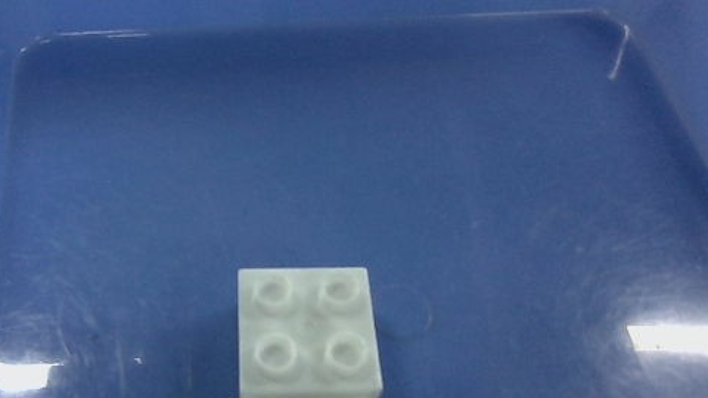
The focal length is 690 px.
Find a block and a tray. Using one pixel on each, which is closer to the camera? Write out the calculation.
Block: pixel (306, 317), depth ≈ 16.2 cm
Tray: pixel (463, 103), depth ≈ 22.7 cm
Depths: 16.2 < 22.7
Answer: block
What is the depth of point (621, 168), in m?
0.21
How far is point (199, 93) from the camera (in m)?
0.23
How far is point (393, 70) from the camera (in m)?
0.23
